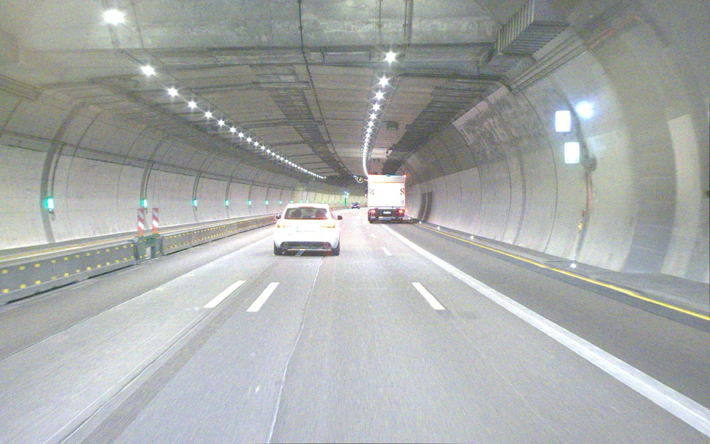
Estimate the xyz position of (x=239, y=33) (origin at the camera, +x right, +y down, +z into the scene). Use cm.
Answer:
(-273, -443, 3069)

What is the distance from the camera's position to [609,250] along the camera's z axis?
2846 centimetres

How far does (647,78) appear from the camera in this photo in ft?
81.6

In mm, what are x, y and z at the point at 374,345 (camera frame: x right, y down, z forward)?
(231, 1336, 13283)

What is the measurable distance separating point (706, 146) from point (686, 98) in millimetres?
1022

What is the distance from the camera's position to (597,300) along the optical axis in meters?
19.8

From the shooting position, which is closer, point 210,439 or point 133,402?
point 210,439

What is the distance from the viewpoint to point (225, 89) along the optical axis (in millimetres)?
41919

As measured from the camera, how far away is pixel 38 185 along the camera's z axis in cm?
3940

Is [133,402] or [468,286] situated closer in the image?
[133,402]

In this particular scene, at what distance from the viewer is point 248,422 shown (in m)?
8.78

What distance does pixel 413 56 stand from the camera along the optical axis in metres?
33.0

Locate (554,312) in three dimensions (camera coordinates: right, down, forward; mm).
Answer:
(2797, 1312, 17563)

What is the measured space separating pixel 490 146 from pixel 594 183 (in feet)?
65.3

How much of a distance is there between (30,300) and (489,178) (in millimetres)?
38182

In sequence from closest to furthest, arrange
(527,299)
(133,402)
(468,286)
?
(133,402) < (527,299) < (468,286)

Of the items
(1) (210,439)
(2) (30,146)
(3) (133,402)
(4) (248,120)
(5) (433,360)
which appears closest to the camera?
(1) (210,439)

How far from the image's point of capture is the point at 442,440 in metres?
8.10

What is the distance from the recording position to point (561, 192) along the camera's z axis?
3635cm

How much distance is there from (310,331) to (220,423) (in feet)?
21.1

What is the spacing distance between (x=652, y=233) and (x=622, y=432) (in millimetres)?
17250

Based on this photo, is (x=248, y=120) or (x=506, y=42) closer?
(x=506, y=42)

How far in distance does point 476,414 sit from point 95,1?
22.4 metres
